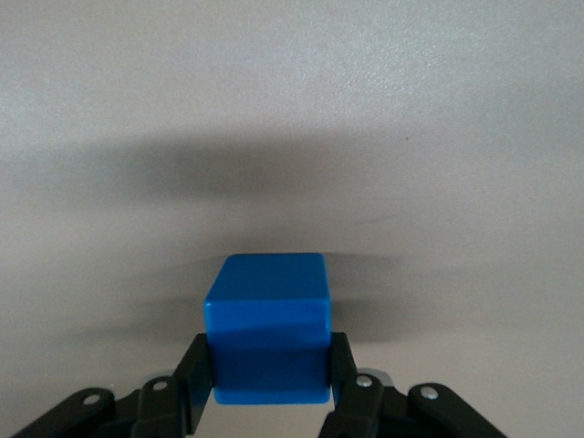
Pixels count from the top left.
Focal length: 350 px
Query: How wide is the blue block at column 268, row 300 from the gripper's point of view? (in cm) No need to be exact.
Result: 5 centimeters.
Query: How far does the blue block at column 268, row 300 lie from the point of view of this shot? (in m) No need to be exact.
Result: 0.14 meters.
